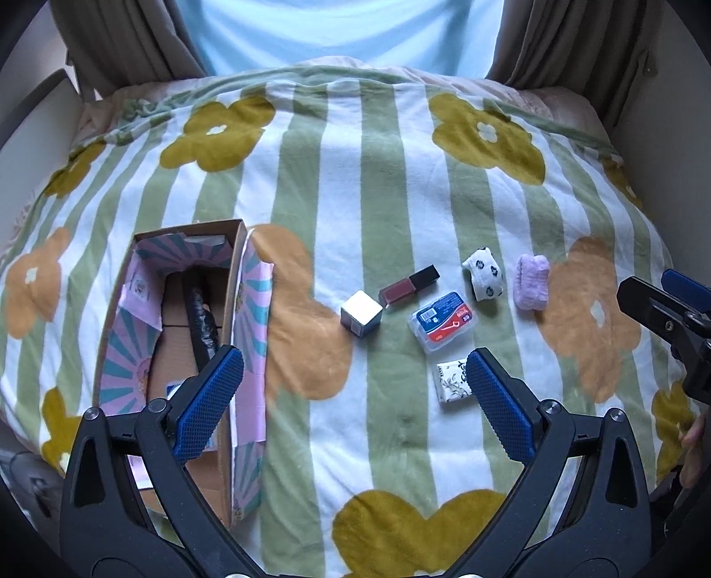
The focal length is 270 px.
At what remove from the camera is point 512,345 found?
0.325 metres

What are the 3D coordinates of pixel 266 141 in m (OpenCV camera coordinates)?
(-0.159, -0.236, 0.431)

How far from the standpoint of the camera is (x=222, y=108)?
507mm

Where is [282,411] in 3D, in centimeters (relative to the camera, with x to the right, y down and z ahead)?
(-8.4, 16.0, 28.0)

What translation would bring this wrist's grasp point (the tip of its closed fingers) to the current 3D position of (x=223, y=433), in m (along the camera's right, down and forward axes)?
(-0.109, 0.098, 0.050)

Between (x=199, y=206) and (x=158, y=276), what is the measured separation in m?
0.135

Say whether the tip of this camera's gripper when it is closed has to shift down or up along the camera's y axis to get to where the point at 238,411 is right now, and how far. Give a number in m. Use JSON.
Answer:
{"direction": "down", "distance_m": 0.087}

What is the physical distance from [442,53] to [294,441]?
1.141 metres

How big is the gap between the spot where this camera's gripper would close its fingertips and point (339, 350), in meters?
0.199

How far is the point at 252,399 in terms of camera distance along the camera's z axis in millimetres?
251

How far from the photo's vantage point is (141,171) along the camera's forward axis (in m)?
0.421

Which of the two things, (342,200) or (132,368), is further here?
(342,200)

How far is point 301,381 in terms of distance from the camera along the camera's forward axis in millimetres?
300

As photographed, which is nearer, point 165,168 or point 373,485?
point 373,485

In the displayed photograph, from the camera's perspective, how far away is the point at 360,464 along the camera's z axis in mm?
253

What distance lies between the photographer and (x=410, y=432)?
0.911 feet

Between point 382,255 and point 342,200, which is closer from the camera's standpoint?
point 382,255

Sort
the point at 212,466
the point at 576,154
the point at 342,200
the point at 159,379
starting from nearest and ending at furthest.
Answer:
the point at 212,466 → the point at 159,379 → the point at 342,200 → the point at 576,154

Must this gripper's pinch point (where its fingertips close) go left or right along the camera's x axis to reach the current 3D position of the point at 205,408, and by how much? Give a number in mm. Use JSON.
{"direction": "left", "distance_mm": 52}

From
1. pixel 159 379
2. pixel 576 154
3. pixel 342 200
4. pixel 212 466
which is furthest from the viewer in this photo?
pixel 576 154

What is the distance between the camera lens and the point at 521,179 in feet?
1.356

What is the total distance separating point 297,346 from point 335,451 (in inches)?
5.33

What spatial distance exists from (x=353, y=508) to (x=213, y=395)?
254mm

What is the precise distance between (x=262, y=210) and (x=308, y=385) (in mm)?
264

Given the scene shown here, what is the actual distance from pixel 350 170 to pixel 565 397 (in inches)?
18.91

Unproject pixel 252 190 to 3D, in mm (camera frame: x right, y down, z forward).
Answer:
(-167, -135, 410)

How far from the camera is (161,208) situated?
38.4 centimetres
